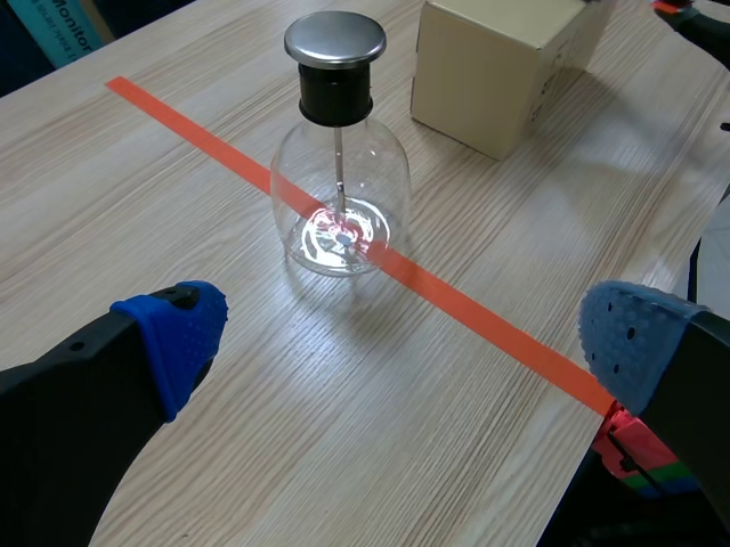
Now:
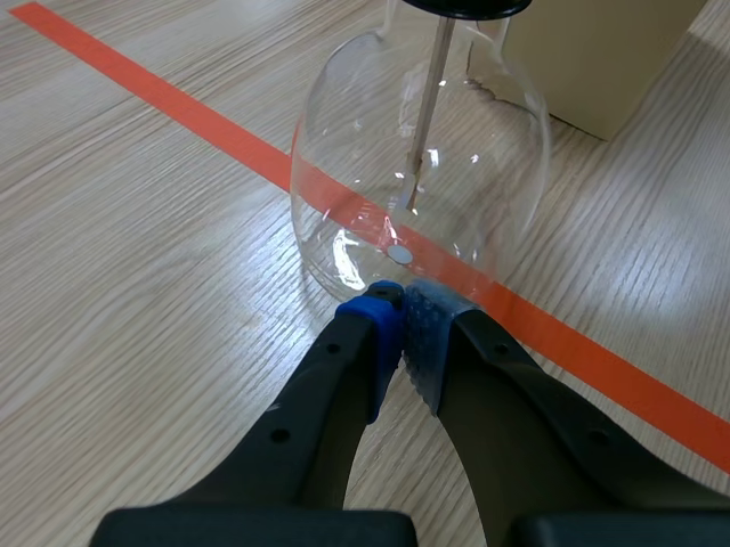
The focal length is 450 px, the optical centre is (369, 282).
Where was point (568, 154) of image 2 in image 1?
[470, 171]
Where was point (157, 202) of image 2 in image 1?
[201, 209]
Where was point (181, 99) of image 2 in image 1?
[215, 142]
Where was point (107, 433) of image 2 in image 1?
hidden
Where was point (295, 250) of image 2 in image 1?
[280, 239]
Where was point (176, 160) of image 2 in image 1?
[212, 183]
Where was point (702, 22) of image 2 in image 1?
[599, 64]
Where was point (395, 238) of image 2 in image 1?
[342, 230]
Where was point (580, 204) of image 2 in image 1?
[469, 206]
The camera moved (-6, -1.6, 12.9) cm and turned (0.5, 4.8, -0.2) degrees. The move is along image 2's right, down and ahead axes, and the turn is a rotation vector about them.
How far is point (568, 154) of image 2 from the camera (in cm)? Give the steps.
Match in image 1: (470, 171)
Lens distortion: small
Corrected for the turn = (470, 171) rotated by (-0.5, -4.8, 0.2) degrees = (431, 177)
Disparity in x = 431 - 568 = -137 px
Pixels from centre = 431 - 369 = 62 px
Depth = (focal length * move right - pixels from centre * move ahead) / disparity = (450 * (-6) - 62 * 12.9) / (-137) = (-2700 - 799.8) / (-137) = -3499.8 / (-137) = 25.5 cm
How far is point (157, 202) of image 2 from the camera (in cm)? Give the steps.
Match in image 1: (201, 209)
Lens distortion: small
Corrected for the turn = (201, 209) rotated by (-0.5, -4.8, 0.2) degrees = (157, 210)
Disparity in y = 210 - 202 = 8 px, too small to triangulate
Estimated depth ~ 21.5 cm
